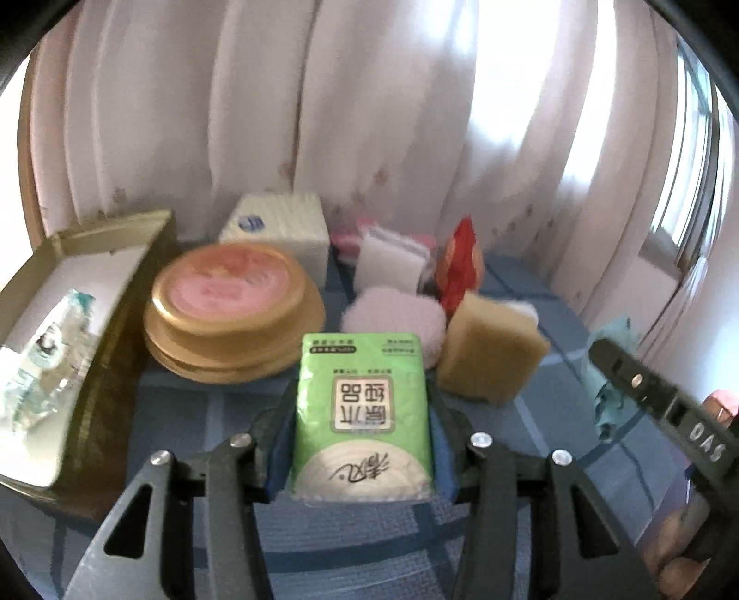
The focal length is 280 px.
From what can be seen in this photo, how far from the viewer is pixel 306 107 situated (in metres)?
0.229

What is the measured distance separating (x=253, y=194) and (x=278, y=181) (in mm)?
33

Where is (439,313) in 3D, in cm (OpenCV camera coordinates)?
(5.6, -0.2, 20.1)

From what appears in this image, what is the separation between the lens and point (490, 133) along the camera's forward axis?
270 mm

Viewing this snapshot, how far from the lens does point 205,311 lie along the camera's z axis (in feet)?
0.435

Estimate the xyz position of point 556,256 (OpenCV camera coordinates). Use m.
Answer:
(0.352, -0.107, 0.419)

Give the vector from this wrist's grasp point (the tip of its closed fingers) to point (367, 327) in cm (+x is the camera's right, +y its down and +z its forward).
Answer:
(0.3, -2.7, 5.1)

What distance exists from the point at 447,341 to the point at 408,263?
7.0 centimetres

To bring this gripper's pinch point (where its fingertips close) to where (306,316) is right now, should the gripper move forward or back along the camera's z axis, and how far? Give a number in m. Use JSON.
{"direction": "forward", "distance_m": 0.032}

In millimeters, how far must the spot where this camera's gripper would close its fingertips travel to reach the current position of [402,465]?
52

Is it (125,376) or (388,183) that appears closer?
(125,376)

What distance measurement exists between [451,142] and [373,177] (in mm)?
101

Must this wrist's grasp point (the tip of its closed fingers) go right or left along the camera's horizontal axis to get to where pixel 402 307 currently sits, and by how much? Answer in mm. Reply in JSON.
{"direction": "right", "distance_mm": 29}

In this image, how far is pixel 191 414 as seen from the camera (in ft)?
0.449

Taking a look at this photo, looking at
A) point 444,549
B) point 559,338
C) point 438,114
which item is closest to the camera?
point 444,549

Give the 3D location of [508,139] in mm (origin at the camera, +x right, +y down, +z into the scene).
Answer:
(188, -228, 277)

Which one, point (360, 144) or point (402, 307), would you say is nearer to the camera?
point (402, 307)

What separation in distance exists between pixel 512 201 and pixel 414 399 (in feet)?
1.201

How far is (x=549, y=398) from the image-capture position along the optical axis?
0.639 feet

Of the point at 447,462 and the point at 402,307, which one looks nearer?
the point at 447,462

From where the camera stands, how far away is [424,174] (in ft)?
0.965

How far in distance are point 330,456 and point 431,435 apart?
3.6 centimetres

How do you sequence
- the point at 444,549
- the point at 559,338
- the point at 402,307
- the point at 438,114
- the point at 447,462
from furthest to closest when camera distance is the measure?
the point at 559,338 → the point at 438,114 → the point at 402,307 → the point at 444,549 → the point at 447,462

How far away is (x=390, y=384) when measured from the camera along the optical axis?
0.102m

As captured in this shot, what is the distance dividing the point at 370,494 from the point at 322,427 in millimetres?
28

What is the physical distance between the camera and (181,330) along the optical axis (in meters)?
0.121

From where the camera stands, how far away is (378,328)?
182mm
